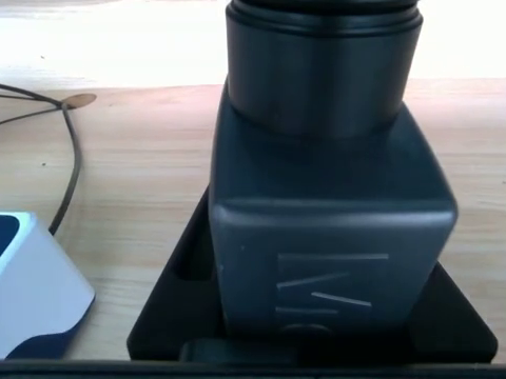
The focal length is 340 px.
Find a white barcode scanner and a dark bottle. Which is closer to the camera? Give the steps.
White barcode scanner: pixel (13, 293), depth ≈ 13.1 cm
Dark bottle: pixel (334, 208), depth ≈ 5.1 cm
Comparison: 5.1 < 13.1
Closer to the camera: dark bottle
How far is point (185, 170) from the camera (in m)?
0.272
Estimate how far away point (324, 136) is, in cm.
6.1
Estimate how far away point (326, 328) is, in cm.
6.7
